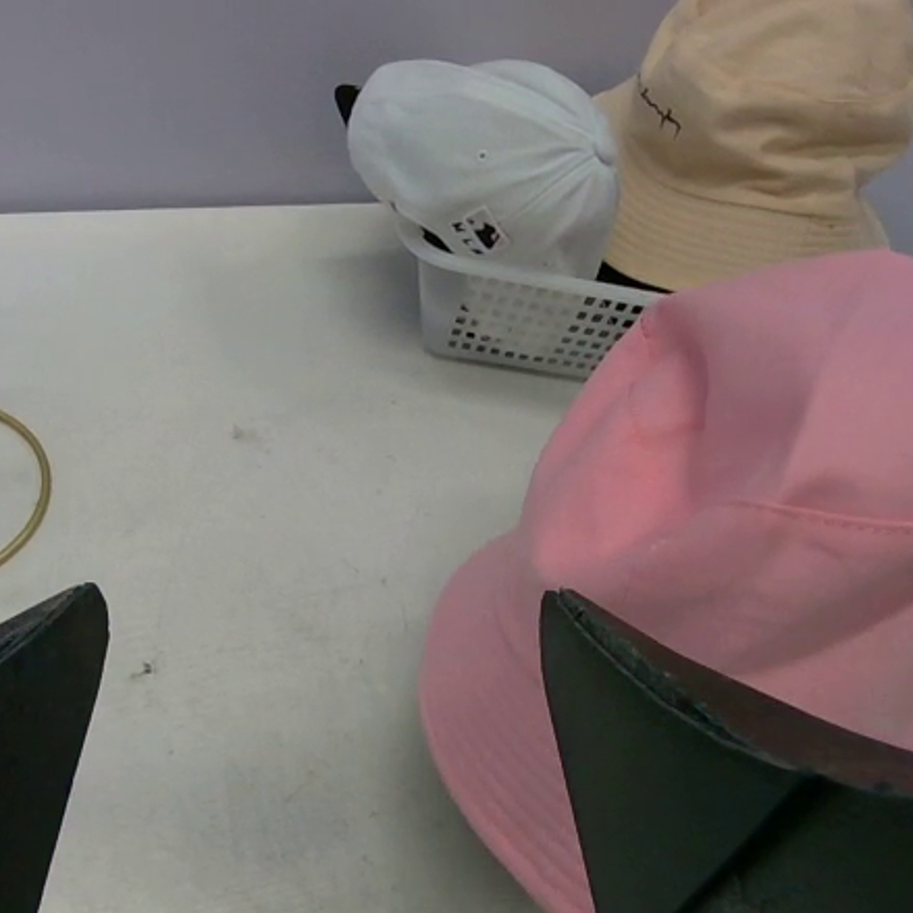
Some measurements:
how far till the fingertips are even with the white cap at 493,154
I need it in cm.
36.2 cm more.
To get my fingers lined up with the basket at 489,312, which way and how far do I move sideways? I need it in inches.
Estimate: 3.5 in to the right.
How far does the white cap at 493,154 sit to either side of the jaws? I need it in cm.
I'd say 7.8 cm to the right.
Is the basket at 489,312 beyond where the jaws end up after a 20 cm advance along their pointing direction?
Yes
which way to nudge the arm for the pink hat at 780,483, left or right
Confirmed: right.
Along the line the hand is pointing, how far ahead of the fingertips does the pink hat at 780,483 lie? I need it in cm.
That'd be 4.8 cm.
